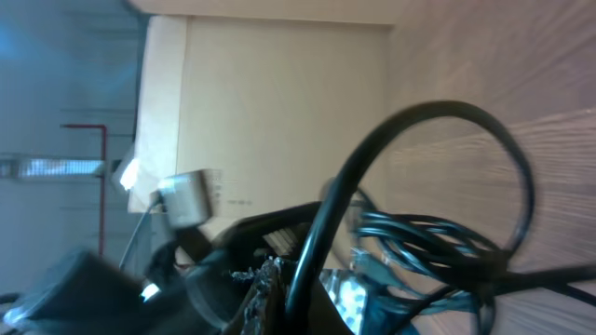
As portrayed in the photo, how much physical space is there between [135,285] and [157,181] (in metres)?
0.796

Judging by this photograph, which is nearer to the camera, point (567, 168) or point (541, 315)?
point (567, 168)

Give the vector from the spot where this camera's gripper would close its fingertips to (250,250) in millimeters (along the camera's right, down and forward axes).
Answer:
(-35, 31, 138)

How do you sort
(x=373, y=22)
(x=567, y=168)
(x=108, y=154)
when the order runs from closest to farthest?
(x=567, y=168) < (x=373, y=22) < (x=108, y=154)

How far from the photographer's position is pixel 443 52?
1.906ft

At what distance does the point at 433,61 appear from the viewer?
62.3 cm

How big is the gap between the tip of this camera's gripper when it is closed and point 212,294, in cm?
14.6

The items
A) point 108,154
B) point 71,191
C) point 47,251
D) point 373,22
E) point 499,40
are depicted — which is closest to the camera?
point 499,40

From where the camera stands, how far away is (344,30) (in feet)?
3.177

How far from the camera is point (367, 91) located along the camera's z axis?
960 millimetres

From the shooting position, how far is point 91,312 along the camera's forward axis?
19.8 cm

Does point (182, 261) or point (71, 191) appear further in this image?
point (71, 191)

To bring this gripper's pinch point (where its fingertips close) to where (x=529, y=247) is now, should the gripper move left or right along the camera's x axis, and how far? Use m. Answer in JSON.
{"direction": "right", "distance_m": 0.275}

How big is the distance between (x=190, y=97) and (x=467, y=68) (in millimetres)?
780

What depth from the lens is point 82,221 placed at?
9.272 feet

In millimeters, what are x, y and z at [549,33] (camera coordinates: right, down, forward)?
(280, -145, 330)

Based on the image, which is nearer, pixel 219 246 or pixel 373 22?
pixel 219 246

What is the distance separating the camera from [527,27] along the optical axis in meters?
0.363

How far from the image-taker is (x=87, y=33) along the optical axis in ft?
9.955

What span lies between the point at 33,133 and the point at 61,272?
10.409 feet

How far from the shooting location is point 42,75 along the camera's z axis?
104.16 inches

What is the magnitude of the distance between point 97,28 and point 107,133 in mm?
1081

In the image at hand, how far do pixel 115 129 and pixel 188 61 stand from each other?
100.95 inches

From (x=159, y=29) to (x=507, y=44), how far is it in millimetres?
973

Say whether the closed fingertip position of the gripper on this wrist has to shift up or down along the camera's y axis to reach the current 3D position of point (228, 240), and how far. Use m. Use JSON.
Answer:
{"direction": "down", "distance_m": 0.021}

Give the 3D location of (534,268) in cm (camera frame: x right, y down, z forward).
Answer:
(27.5, 11.9, 34.6)

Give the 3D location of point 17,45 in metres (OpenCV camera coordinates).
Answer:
(-2.281, -0.990, 2.464)
